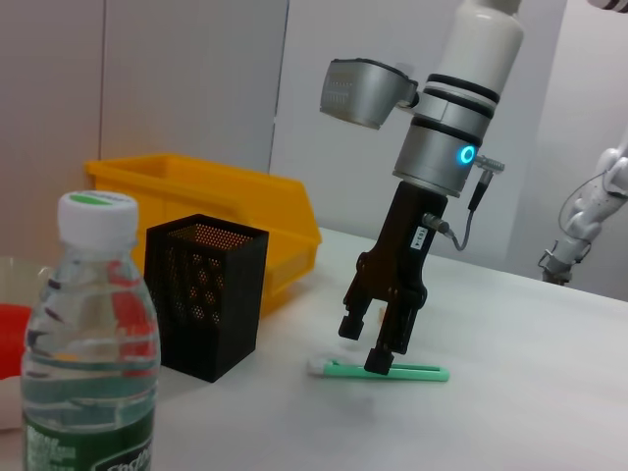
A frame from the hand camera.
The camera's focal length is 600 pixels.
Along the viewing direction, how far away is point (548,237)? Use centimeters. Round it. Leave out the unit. 264
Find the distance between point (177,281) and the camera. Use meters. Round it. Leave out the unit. 0.46
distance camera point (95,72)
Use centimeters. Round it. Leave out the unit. 59
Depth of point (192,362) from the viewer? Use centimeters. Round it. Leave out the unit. 47
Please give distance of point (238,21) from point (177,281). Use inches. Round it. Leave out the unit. 19
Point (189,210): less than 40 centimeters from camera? no
